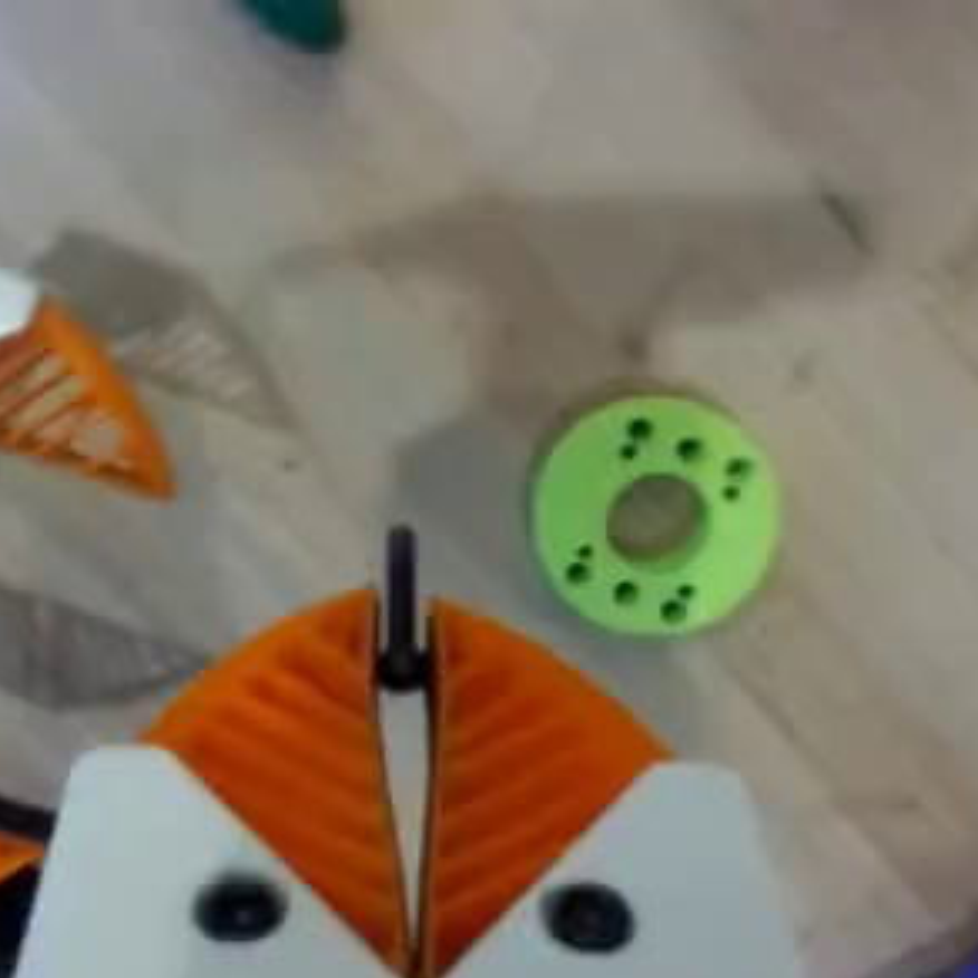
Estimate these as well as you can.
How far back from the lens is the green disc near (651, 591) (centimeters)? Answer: 45.1 centimeters.
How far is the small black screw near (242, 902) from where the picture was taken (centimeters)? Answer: 14.0 centimeters.
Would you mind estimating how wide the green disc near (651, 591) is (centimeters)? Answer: 8.7 centimeters.
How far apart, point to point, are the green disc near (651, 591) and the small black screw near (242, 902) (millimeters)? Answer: 333 millimeters.
